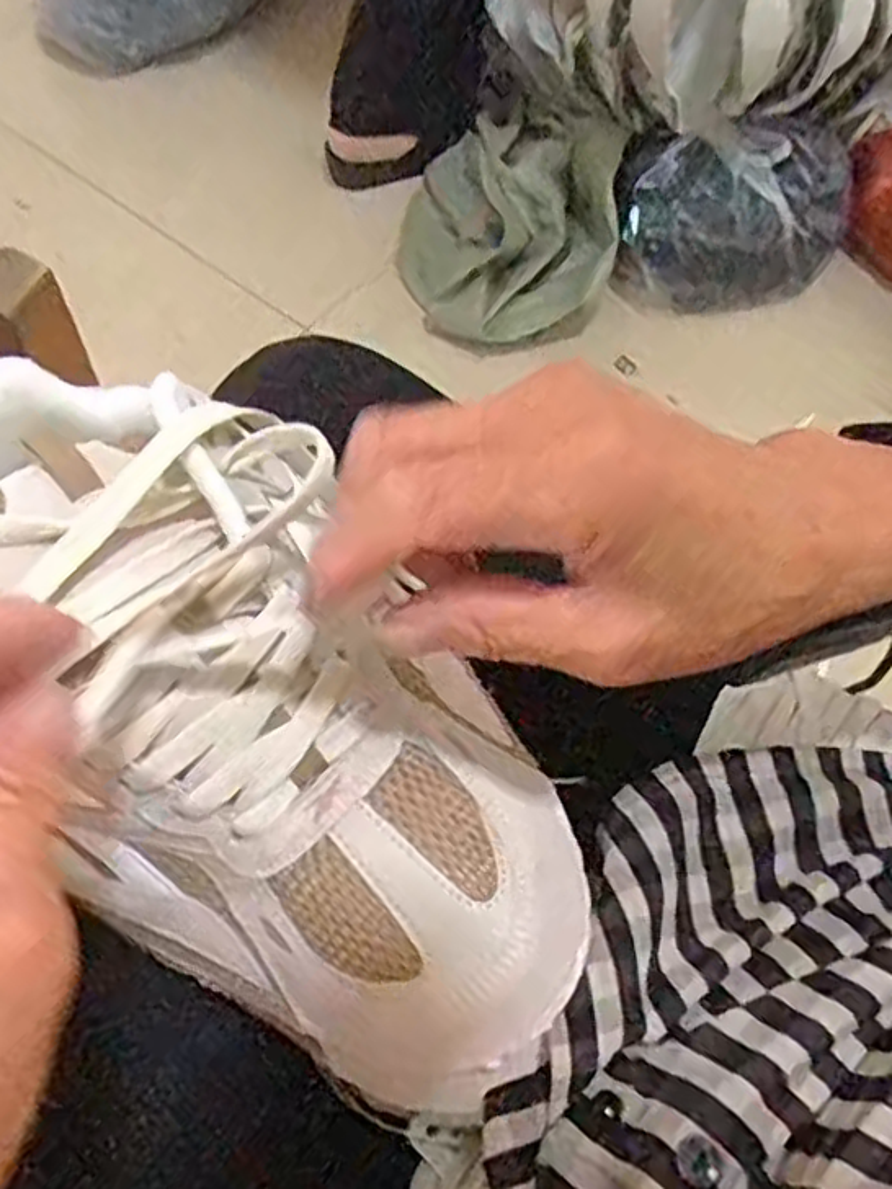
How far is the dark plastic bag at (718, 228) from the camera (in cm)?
96.4
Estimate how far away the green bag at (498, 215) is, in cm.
99.7
